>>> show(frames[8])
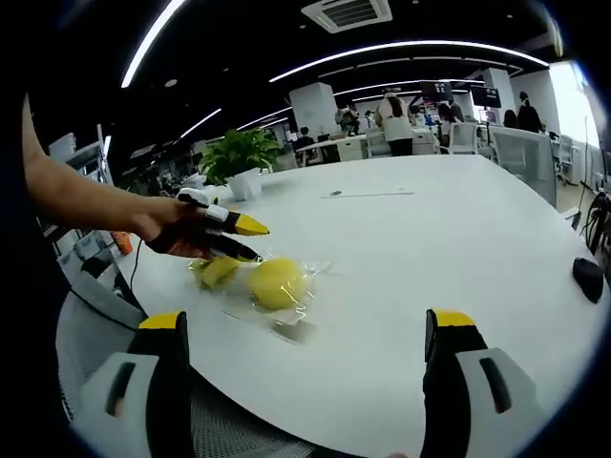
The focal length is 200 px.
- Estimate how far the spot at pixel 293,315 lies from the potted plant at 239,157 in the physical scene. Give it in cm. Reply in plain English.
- 72.4 centimetres or so.
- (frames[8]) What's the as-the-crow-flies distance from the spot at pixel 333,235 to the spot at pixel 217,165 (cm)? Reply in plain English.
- Somewhere around 65.3 centimetres.
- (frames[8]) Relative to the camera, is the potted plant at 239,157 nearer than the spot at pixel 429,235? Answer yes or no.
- No
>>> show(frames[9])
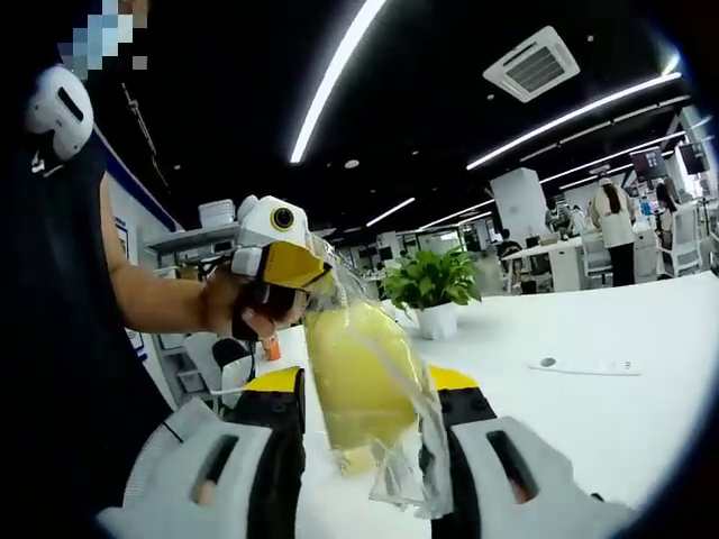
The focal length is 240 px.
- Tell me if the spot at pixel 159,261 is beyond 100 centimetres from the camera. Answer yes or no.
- Yes
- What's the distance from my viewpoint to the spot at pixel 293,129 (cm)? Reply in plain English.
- The spot at pixel 293,129 sits about 247.0 centimetres away.
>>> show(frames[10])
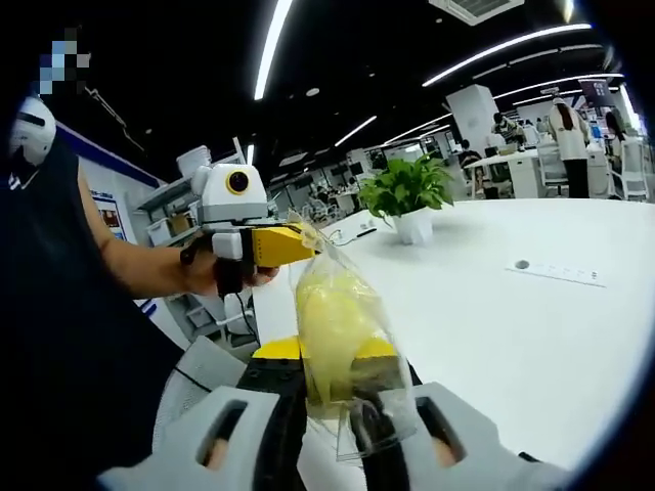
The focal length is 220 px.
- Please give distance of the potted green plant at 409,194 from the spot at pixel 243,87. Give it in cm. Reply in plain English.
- My estimate is 292.5 centimetres.
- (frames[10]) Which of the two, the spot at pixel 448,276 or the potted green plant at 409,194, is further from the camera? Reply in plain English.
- The potted green plant at 409,194 lies farther out.
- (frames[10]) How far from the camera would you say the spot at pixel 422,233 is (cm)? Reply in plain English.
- Roughly 74.7 centimetres from the viewpoint.
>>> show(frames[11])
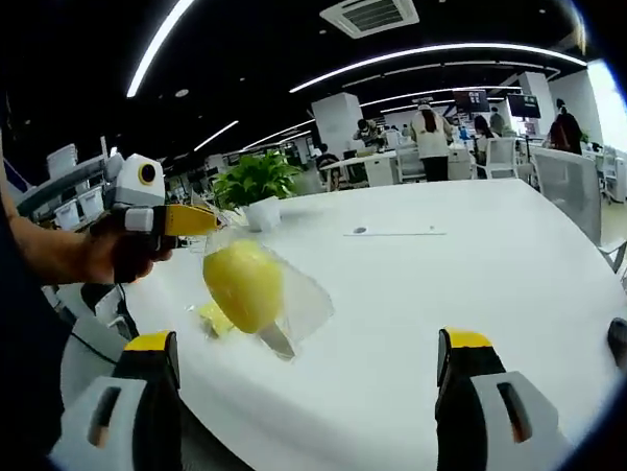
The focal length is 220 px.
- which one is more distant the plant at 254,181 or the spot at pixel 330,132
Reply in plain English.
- It's the spot at pixel 330,132.
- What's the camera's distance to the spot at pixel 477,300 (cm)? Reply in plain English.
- Estimated at 25.7 centimetres.
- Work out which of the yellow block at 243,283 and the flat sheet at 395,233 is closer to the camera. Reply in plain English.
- Should be the yellow block.
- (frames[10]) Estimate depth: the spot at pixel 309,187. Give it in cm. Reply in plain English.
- Estimated at 567.5 centimetres.
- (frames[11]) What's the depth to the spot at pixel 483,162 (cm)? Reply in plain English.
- Its depth is about 184.1 centimetres.
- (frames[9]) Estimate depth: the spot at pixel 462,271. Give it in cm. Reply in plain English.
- I'd estimate 74.7 centimetres.
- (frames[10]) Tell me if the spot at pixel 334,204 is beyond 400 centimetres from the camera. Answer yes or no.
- Yes
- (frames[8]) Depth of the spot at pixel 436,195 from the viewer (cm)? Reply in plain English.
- It's about 44.9 centimetres away.
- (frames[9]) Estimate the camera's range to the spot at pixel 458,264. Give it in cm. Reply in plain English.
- I'd say 76.1 centimetres.
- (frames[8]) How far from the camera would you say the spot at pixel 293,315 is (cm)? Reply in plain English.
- Looks like 23.1 centimetres.
